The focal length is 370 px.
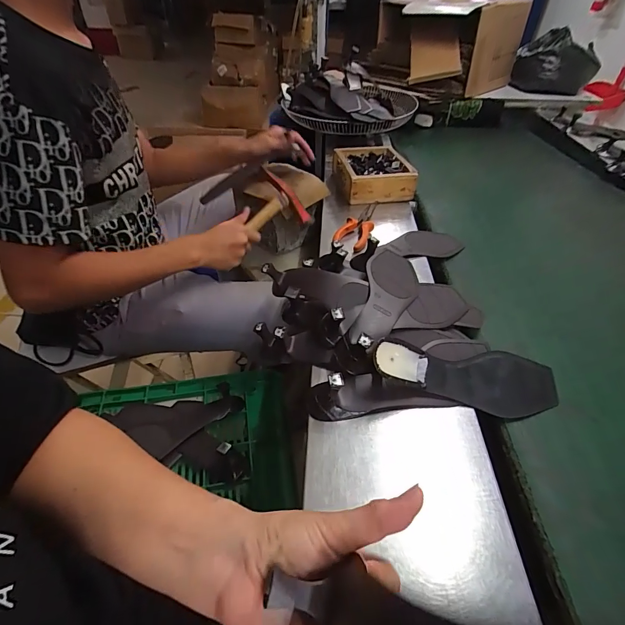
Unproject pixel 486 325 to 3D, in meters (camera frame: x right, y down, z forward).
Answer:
(0.264, 0.019, 0.557)

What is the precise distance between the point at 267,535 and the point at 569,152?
150.9 centimetres

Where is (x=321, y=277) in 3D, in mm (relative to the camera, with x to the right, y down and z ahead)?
(14, -51, 539)

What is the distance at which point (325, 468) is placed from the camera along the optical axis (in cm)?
39.0

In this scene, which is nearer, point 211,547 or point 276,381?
point 211,547

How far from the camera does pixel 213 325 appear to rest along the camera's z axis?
0.650m

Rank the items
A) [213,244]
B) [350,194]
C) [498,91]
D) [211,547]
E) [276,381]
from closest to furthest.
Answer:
[211,547] → [213,244] → [276,381] → [350,194] → [498,91]

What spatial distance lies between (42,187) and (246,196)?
1.208 feet

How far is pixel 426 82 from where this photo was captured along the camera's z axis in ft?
4.269

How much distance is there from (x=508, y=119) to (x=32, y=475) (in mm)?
1755

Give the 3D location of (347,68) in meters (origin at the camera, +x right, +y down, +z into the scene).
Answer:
(0.104, -0.729, 1.101)

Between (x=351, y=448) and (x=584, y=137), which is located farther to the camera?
(x=584, y=137)

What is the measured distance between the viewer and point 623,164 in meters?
0.992

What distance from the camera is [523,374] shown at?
47.7 cm

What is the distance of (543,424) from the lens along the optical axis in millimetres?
454

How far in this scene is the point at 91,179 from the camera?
569 mm

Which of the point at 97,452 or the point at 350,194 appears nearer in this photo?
the point at 97,452

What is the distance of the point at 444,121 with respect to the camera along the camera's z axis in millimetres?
1460

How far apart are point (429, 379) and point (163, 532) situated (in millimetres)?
318

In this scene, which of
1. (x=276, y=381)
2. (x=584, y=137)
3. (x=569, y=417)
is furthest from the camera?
(x=584, y=137)

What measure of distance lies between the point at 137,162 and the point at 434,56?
1.299 meters

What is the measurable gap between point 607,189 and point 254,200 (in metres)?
0.913

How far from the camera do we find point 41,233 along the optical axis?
19.57 inches
